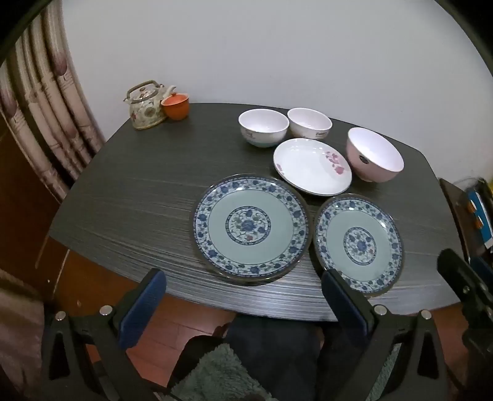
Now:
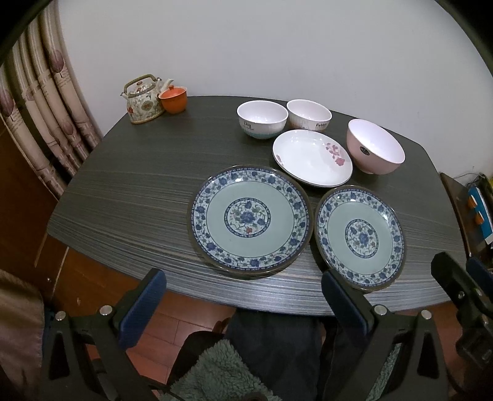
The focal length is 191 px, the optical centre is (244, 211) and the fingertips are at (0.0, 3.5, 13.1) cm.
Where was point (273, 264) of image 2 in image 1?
[273, 271]
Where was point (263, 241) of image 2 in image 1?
[263, 248]
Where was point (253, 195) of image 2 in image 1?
[254, 204]
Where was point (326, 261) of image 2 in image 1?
[325, 268]
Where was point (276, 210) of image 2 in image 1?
[276, 218]
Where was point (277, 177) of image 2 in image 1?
[277, 186]
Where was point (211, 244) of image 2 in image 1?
[213, 251]
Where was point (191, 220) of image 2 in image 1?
[193, 228]
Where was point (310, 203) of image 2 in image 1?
[310, 211]
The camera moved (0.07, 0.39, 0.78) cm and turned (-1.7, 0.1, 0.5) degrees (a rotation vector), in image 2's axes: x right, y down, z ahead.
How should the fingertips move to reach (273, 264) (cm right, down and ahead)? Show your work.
In image 1: (273, 271)
Lens distortion: small
With the camera's turn undone = (273, 271) rotated by (1.7, -0.1, -0.5) degrees = (273, 265)
Disparity in y = 265 - 264 = 1 px, too small to triangulate
Depth by eye ≈ 24.7 cm
Right of the camera ≈ 4.0 cm
Down from the camera ≈ 7.0 cm
Offset = (right, down, depth) - fingertips = (4.0, 7.0, 24.7) - (0.0, 3.5, 13.1) = (4.0, 3.5, 11.6) cm
Between the fingers? no
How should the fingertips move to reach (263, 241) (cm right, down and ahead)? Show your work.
In image 1: (263, 248)
Lens distortion: small
With the camera's turn undone = (263, 248) rotated by (1.7, -0.1, -0.5) degrees = (263, 242)
Disparity in y = 242 - 241 = 1 px, too small to triangulate
Depth by eye ≈ 27.8 cm
Right of the camera ≈ 2.9 cm
Down from the camera ≈ 4.3 cm
Offset = (right, down, depth) - fingertips = (2.9, 4.3, 27.8) - (0.0, 3.5, 13.1) = (2.9, 0.8, 14.7) cm
Between the fingers? no
